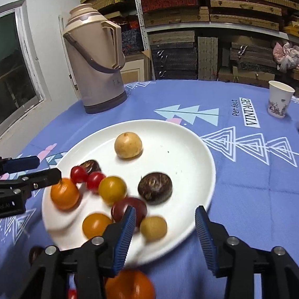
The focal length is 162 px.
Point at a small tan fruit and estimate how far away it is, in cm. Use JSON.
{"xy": [153, 228], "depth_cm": 15.2}
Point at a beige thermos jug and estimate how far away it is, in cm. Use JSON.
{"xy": [96, 57], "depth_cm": 34.8}
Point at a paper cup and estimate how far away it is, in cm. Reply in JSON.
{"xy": [278, 99], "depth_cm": 29.3}
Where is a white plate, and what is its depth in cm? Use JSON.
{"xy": [193, 160], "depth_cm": 23.4}
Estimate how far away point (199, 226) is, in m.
0.105
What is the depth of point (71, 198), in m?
0.196
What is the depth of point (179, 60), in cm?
113.4
